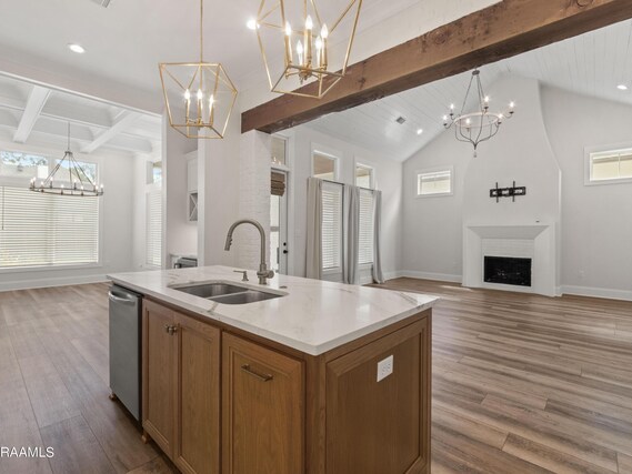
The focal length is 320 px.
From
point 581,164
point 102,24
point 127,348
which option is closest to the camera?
point 127,348

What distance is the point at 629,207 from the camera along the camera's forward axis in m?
6.05

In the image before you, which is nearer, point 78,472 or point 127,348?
point 78,472

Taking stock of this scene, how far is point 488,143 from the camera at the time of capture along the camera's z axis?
23.7 feet

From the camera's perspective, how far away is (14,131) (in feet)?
19.8

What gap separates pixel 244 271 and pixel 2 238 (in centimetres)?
688

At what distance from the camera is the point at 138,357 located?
1.94 m

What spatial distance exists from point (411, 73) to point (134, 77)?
3.36 metres

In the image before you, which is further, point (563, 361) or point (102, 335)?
point (102, 335)

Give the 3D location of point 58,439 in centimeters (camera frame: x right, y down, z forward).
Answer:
(-157, 123, 193)

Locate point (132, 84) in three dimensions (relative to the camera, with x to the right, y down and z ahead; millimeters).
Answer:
(-2394, -1987, 4161)

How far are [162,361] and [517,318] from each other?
485cm

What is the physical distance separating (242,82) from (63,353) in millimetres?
3756

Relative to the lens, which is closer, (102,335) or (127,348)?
(127,348)

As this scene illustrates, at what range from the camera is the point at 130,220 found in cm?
806

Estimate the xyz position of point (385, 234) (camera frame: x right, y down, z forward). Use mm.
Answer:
(1826, -60, 8453)

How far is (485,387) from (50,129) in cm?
801

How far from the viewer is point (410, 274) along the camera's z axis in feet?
29.3

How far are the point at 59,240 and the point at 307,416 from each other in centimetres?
826

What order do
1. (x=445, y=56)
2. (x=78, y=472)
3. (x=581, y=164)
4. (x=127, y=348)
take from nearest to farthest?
(x=78, y=472) → (x=127, y=348) → (x=445, y=56) → (x=581, y=164)

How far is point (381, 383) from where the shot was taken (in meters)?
1.28

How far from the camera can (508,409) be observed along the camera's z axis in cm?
231

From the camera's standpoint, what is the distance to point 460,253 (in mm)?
8024
